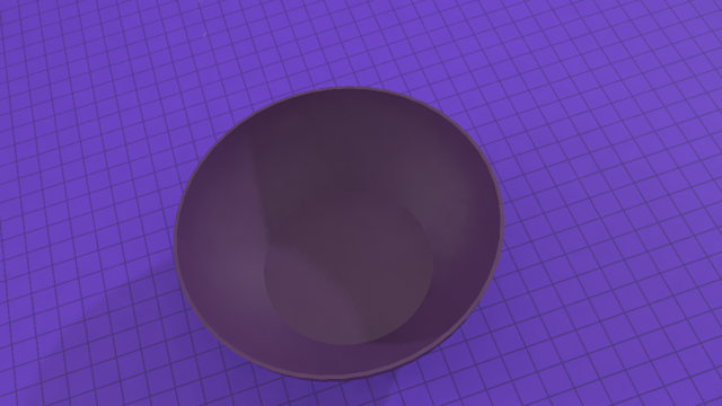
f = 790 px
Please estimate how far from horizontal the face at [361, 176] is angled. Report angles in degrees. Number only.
45

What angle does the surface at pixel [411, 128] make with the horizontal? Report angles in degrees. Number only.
64

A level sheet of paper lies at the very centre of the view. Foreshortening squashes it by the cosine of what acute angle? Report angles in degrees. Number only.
31

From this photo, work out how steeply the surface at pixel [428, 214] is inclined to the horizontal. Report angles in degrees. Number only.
45

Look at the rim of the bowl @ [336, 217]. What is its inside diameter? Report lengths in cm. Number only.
12

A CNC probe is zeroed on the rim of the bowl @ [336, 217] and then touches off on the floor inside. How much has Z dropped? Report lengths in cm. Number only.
4

